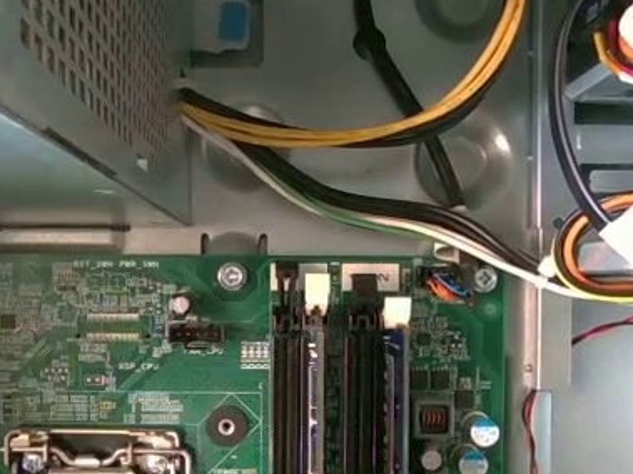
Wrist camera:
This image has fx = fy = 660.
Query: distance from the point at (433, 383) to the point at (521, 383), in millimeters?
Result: 31 mm
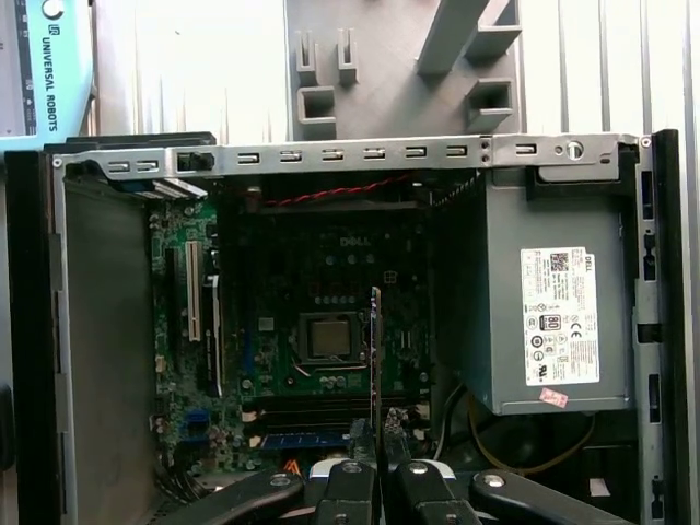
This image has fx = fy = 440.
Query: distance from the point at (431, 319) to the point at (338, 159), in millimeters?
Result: 208 mm
